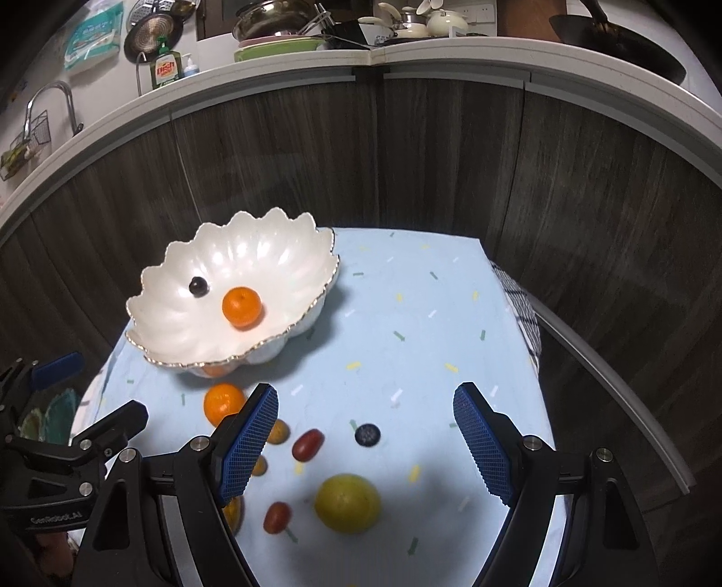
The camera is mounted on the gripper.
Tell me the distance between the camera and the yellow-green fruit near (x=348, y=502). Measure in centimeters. Approx. 15.0 centimetres.
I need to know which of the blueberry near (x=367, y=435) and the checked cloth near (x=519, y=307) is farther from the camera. The checked cloth.
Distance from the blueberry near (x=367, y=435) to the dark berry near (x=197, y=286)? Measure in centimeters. Approx. 30.1 centimetres.
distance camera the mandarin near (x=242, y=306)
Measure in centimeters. Approx. 28.8 centimetres.
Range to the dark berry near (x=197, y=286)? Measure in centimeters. Approx. 34.0 centimetres.
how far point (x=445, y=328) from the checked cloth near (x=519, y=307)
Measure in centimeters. Approx. 11.4 centimetres.
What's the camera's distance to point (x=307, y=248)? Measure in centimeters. Approx. 36.3 centimetres.
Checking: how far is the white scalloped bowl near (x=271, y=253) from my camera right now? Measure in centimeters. Approx. 39.2 centimetres.
